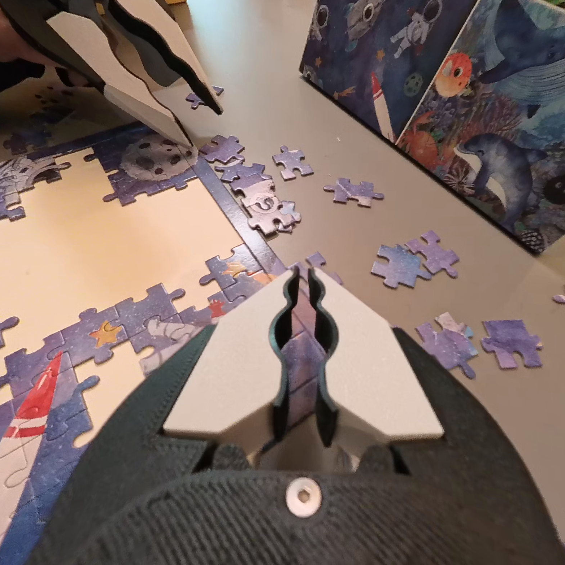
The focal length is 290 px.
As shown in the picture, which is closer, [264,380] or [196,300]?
[264,380]

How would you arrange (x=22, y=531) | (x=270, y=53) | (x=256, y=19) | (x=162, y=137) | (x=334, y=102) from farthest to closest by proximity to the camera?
(x=256, y=19), (x=270, y=53), (x=334, y=102), (x=162, y=137), (x=22, y=531)

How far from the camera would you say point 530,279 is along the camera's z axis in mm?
198

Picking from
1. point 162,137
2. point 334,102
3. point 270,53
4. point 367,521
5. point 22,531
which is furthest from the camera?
point 270,53

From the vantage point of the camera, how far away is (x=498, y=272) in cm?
20.2

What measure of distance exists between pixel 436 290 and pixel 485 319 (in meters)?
0.04

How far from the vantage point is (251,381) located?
75mm

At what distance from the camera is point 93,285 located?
0.20 meters

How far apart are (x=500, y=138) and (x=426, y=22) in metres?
0.11

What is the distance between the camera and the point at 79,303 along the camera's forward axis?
0.653ft

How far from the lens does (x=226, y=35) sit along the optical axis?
0.38 metres

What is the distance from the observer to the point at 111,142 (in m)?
0.28

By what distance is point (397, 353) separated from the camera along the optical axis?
81 millimetres

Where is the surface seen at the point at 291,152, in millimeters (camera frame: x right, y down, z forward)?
(9, -116, 269)

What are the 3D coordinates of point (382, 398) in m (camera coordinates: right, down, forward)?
(0.025, 0.029, 0.068)

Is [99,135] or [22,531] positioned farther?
[99,135]

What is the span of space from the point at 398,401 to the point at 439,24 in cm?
28.5

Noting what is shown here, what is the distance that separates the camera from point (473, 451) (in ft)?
0.18

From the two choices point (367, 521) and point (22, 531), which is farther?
point (22, 531)

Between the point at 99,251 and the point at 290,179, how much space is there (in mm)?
156

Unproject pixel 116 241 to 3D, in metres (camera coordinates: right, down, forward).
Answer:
(-0.119, -0.028, 0.224)

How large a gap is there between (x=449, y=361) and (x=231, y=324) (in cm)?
14.6

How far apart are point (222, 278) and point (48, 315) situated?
0.11 m
